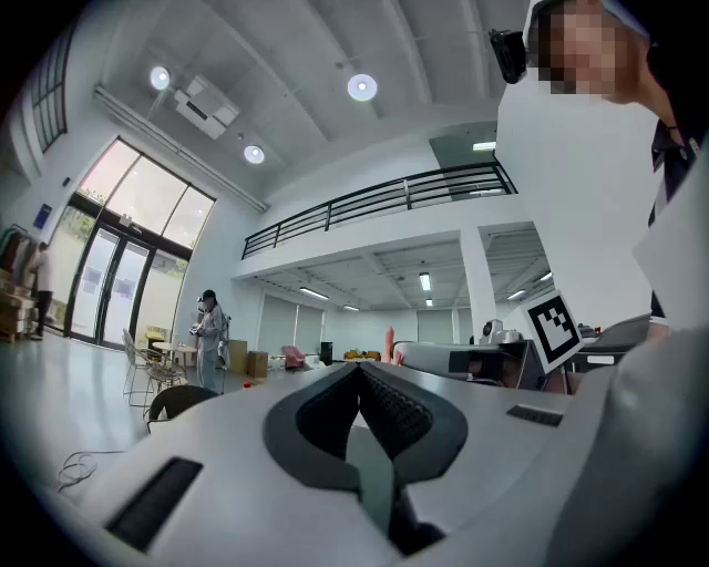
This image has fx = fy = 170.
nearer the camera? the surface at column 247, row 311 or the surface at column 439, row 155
The surface at column 439, row 155
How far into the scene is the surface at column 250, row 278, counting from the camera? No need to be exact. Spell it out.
Four hundred forty centimetres
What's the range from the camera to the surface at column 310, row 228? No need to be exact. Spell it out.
Three hundred twenty-four centimetres
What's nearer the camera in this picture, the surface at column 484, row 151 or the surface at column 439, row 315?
The surface at column 484, row 151
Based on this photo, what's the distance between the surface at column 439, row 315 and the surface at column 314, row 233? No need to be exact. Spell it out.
Five hundred sixty-eight centimetres
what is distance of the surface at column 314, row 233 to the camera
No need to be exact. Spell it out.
Three hundred fifteen centimetres
